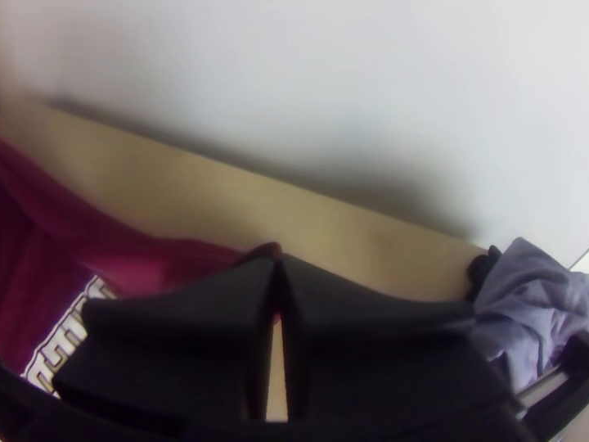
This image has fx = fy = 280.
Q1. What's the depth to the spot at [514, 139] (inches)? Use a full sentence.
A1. The estimated depth of the spot at [514, 139] from the camera is 12.7 inches.

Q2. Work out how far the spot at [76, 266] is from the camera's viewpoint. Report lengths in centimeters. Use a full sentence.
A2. In this image, the depth of the spot at [76, 266] is roughly 21.7 centimeters.

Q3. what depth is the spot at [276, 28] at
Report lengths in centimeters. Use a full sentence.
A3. The spot at [276, 28] has a depth from the camera of 31.6 centimeters.

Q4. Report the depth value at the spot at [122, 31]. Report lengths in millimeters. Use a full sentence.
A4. The estimated depth of the spot at [122, 31] from the camera is 354 millimeters.

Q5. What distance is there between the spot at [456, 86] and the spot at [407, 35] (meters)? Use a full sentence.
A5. The vector from the spot at [456, 86] to the spot at [407, 35] has a length of 0.096 meters.

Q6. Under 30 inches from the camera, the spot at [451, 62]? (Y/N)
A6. Y.

